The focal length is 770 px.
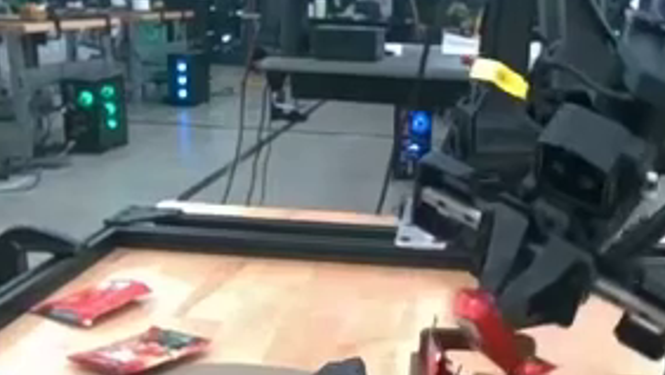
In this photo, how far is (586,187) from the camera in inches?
16.68

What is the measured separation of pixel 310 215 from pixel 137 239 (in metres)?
0.192

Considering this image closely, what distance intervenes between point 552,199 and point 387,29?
1005mm

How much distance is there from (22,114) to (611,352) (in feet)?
14.380

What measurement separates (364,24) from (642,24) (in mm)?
927

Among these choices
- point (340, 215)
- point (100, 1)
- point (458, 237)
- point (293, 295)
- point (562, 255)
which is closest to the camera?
point (562, 255)

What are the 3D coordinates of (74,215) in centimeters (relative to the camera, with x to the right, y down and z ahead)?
(-114.9, 13.6, 363.7)

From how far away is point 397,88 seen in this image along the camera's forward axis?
1267 mm

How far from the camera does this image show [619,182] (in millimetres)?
408

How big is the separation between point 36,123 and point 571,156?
4538 mm

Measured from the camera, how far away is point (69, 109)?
464.4cm

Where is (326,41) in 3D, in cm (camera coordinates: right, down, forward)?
(-0.5, -24.4, 131.8)

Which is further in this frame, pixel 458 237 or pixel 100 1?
pixel 100 1

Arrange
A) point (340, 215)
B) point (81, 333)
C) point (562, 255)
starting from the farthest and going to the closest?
1. point (340, 215)
2. point (81, 333)
3. point (562, 255)

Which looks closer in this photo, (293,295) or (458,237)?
(458,237)

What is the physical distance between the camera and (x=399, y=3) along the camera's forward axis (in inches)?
57.60

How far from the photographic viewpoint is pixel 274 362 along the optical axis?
55.5cm

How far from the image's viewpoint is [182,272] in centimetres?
73.0

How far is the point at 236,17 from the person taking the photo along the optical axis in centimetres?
495.1

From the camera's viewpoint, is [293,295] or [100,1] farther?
[100,1]

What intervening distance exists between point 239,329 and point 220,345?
0.031 meters

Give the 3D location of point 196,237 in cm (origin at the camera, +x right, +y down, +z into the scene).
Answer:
(-13.4, 5.1, 79.8)

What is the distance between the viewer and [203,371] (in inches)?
21.27
